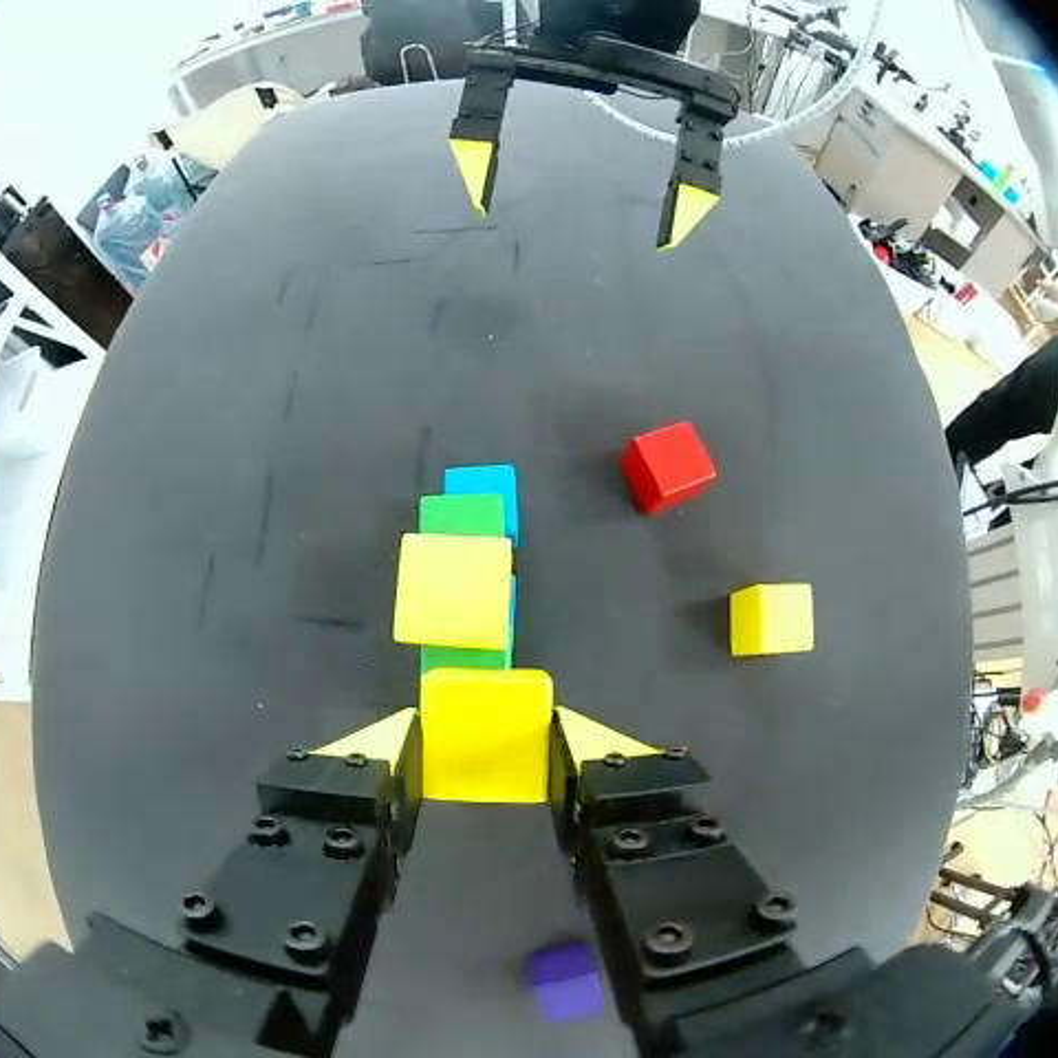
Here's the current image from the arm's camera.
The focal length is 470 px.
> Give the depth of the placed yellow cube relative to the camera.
Approximately 0.123 m.
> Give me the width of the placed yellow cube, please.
Approximately 0.030 m.
